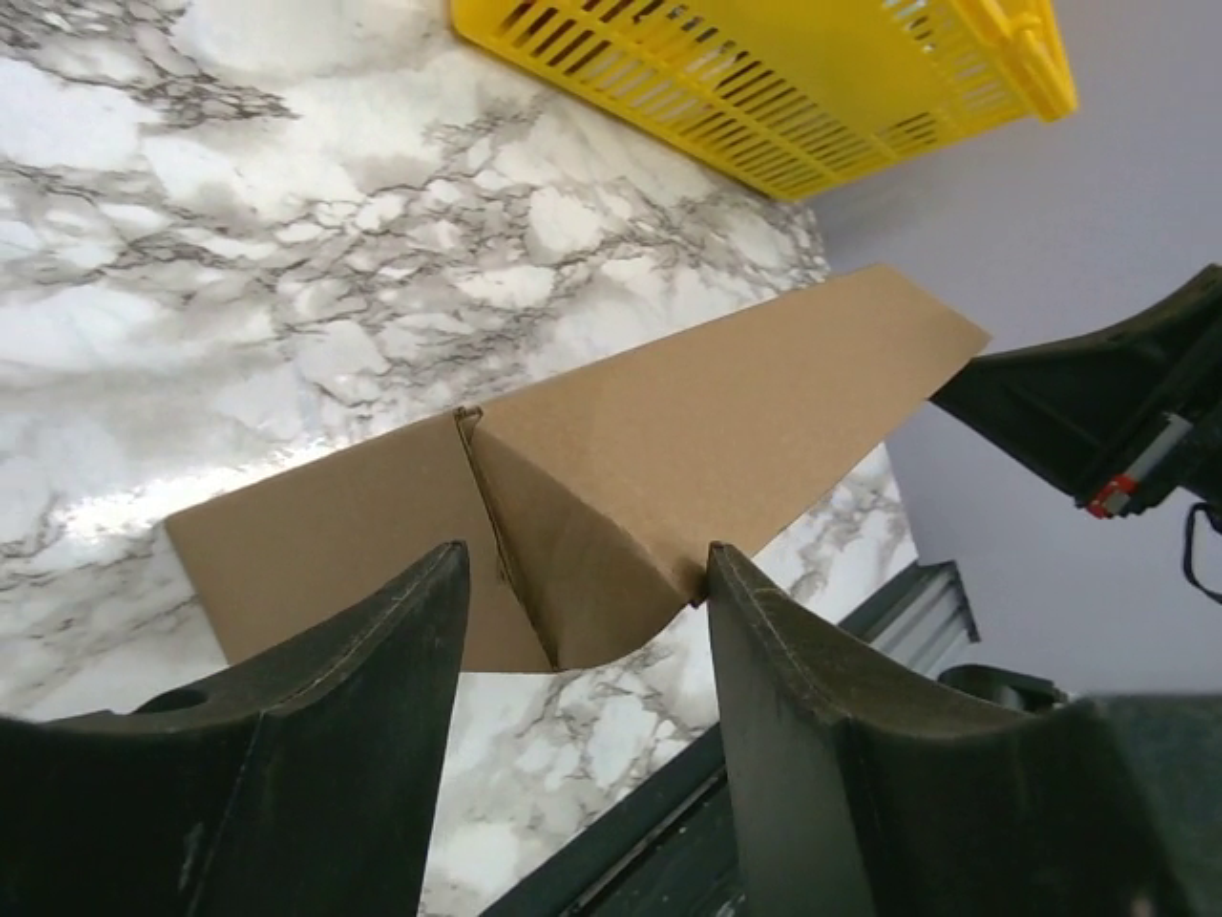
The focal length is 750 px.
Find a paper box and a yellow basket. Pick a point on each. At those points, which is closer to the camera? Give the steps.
Paper box: at (671, 440), depth ≈ 18.3 cm
Yellow basket: at (802, 77), depth ≈ 50.0 cm
Depths: 18.3 < 50.0
Closer to the camera: paper box
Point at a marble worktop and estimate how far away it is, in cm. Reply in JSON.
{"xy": [287, 249], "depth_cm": 33.4}
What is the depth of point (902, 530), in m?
0.75
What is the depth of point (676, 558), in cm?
15.5
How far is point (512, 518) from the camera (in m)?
0.17
